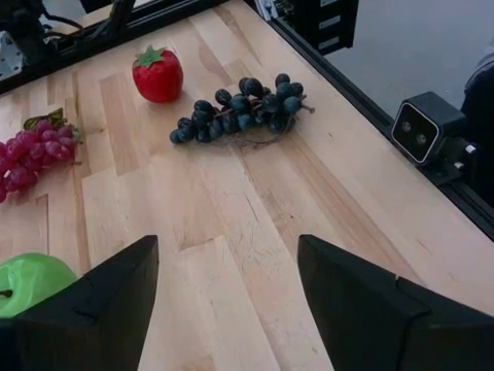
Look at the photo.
Query: Measure the gap from the fingertips to the green apple.
Result: About 0.203 meters
Query: Measure the gap from the fingertips to the red fruit @ (156, 66).
Result: About 0.345 meters
